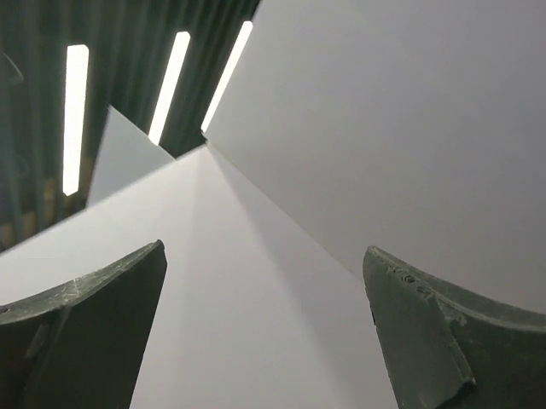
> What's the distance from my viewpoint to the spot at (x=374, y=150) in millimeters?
about 586 mm
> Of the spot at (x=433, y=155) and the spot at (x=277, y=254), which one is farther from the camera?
the spot at (x=277, y=254)
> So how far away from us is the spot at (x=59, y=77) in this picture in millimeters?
about 1742 mm
